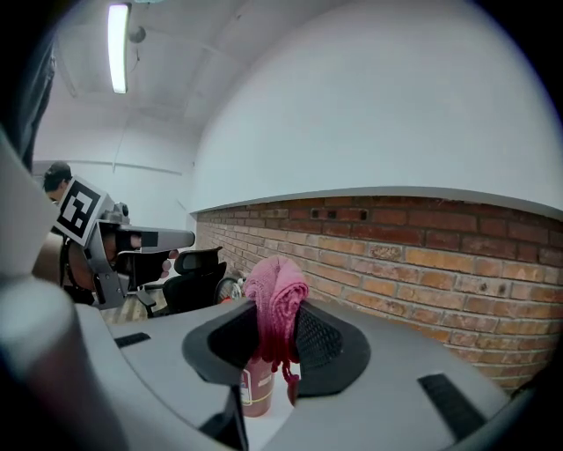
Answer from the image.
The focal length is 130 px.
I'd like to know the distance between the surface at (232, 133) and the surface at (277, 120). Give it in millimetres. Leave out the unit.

573

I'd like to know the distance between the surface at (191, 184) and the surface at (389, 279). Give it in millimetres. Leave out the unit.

2765

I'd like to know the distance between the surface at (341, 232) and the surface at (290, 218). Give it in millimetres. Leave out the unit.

264

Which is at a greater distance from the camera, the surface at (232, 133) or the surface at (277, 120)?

surface at (232, 133)

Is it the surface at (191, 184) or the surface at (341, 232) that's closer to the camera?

surface at (341, 232)

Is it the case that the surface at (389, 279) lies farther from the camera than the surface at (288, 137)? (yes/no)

No.

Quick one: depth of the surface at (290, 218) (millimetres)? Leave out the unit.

656

